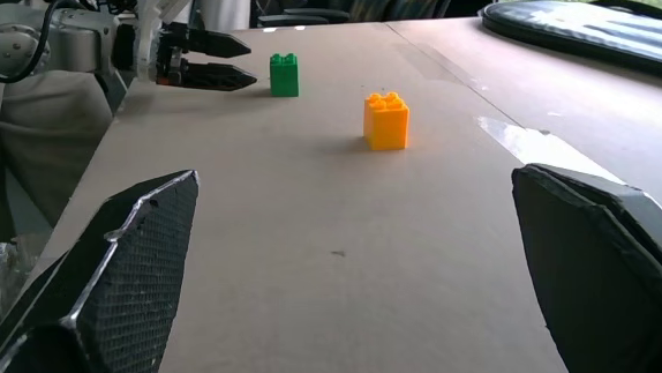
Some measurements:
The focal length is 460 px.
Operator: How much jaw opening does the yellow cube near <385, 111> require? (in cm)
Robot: approx. 3.6 centimetres
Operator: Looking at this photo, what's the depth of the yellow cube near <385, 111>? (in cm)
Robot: approx. 37.3 centimetres
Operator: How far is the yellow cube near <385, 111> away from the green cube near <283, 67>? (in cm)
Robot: approx. 15.6 centimetres
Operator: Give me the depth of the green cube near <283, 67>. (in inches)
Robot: approx. 19.2 inches
